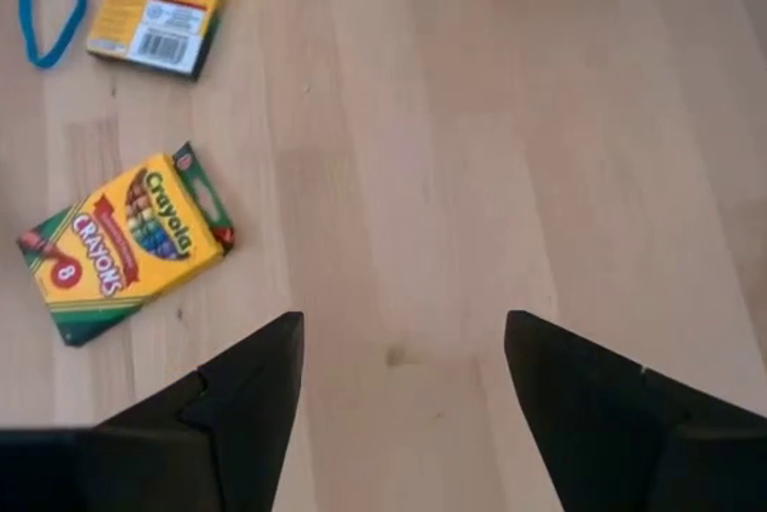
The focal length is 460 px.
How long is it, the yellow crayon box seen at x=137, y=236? 109 mm or so.
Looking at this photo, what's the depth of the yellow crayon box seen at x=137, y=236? 256 mm, roughly.
